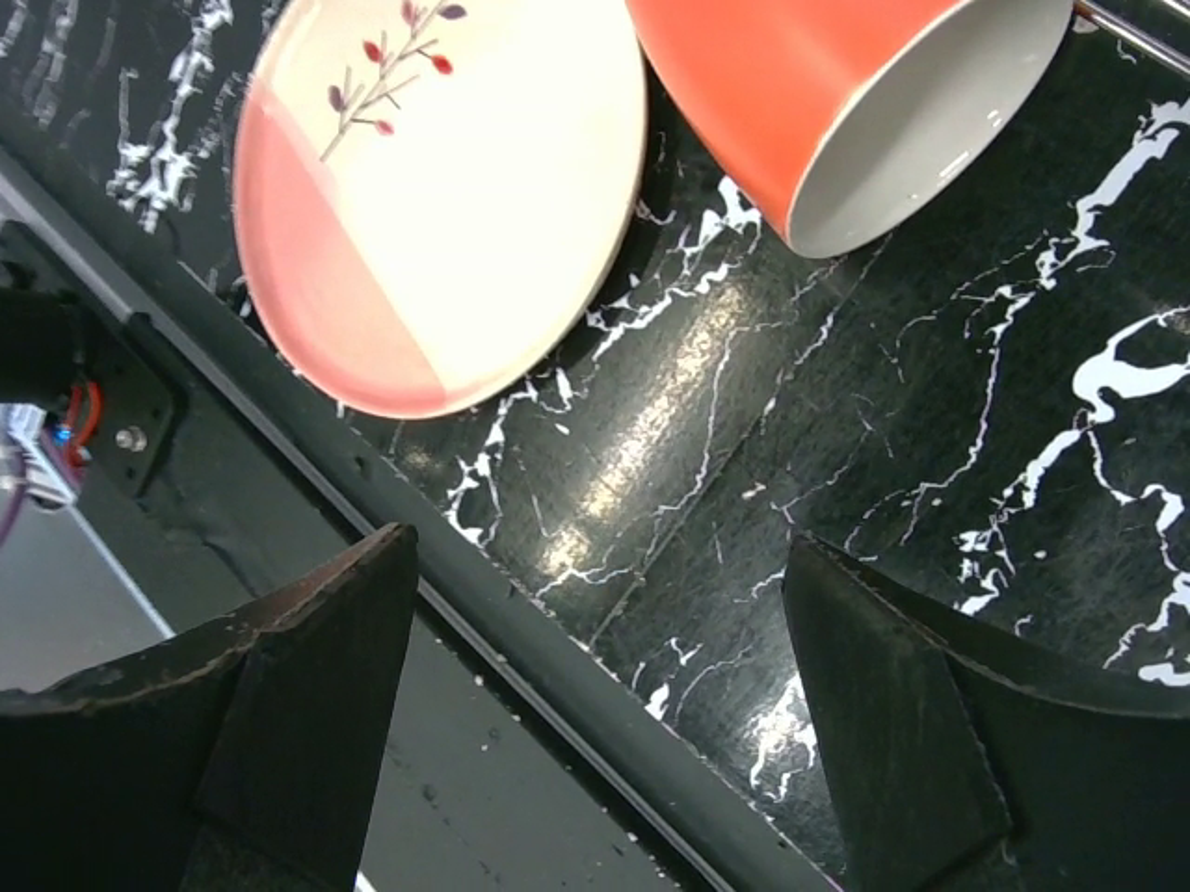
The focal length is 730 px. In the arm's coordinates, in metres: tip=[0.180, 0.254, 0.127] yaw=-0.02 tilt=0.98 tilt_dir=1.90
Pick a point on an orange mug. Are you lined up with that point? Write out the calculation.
Orange mug: pixel (841, 110)
Going straight down, the gripper lands at: (749, 515)
Error right in the image ≈ 0.045 m
Error up in the image ≈ 0.095 m
Image right, in the arm's axes = (cos(yaw), sin(yaw)) = (cos(-0.02), sin(-0.02)) = (1.000, -0.020)
Image up, in the arm's axes = (-sin(yaw), cos(yaw)) = (0.020, 1.000)
Move = error right × image right + error up × image up = 0.045 × (1.000, -0.020) + 0.095 × (0.020, 1.000) = (0.047, 0.094) m
Goal = tip + move = (0.180, 0.254) + (0.047, 0.094) = (0.227, 0.348) m
Length of the move = √(0.047² + 0.094²) = 0.105 m
Lined up (within 0.02 m)? 0.105 ≥ 0.02, so no
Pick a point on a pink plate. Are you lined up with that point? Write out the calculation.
Pink plate: pixel (439, 157)
Going straight down, the gripper lands at: (749, 515)
Error right in the image ≈ -0.123 m
Error up in the image ≈ 0.146 m
Image right, in the arm's axes = (cos(yaw), sin(yaw)) = (cos(-0.02), sin(-0.02)) = (1.000, -0.020)
Image up, in the arm's axes = (-sin(yaw), cos(yaw)) = (0.020, 1.000)
Move = error right × image right + error up × image up = -0.123 × (1.000, -0.020) + 0.146 × (0.020, 1.000) = (-0.120, 0.148) m
Goal = tip + move = (0.180, 0.254) + (-0.120, 0.148) = (0.060, 0.402) m
Length of the move = √((-0.120)² + 0.148²) = 0.191 m
Lined up (within 0.02 m)? 0.191 ≥ 0.02, so no
